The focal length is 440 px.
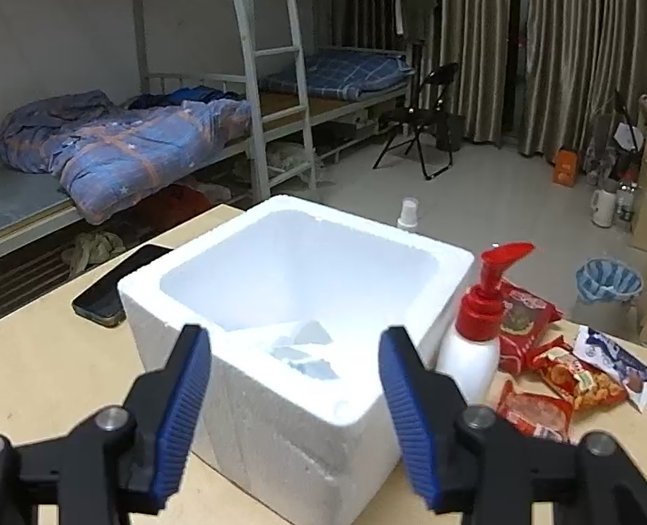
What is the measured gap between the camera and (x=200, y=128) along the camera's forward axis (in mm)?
1547

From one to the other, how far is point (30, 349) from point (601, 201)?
265.3 cm

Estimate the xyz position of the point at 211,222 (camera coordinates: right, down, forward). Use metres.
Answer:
(-0.176, -0.061, 0.666)

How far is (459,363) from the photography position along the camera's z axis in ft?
0.783

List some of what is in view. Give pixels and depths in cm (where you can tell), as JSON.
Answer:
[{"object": "dark phone", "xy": [112, 286]}, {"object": "red-topped pump bottle", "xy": [476, 335], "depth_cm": 23.5}, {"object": "foam box", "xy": [363, 237], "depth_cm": 32.2}]

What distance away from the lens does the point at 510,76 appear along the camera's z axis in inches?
123.71

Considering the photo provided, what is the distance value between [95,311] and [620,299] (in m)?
1.487

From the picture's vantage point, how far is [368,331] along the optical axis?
0.355 metres

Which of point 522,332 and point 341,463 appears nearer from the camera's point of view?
point 341,463

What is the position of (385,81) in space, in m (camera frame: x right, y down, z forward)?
(0.483, -1.344, 3.038)

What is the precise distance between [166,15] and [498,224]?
7.805ft

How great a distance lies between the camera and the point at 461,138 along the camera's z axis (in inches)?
127.72

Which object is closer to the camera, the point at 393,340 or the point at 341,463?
the point at 393,340

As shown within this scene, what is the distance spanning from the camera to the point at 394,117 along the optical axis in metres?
2.970

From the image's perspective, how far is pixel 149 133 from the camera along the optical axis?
1.456 meters

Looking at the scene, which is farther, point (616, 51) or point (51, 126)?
point (616, 51)

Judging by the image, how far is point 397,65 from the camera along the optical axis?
316.4cm

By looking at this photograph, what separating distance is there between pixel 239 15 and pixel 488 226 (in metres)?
1.609
